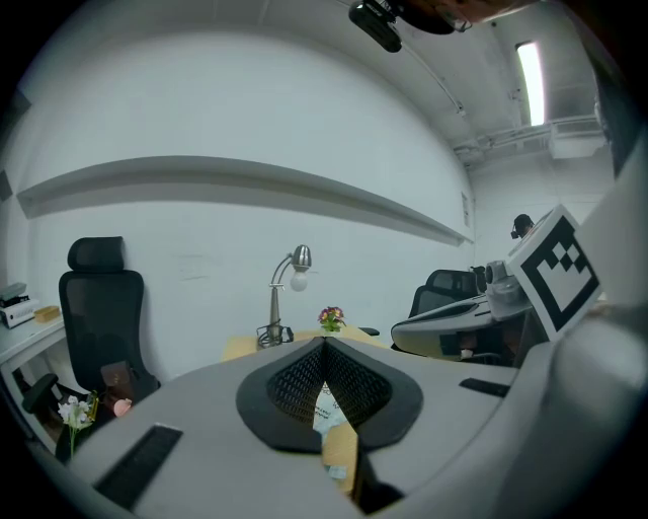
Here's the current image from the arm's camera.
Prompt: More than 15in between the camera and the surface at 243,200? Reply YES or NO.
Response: YES.

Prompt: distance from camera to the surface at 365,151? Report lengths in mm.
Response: It's roughly 871mm from the lens.

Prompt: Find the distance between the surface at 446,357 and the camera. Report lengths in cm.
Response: It's about 9.3cm away.

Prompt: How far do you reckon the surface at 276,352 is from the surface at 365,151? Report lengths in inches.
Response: Somewhere around 45.5in.

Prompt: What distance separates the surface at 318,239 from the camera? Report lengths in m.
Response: About 0.898m.

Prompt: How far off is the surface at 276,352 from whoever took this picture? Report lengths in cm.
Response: It's 8.1cm away.

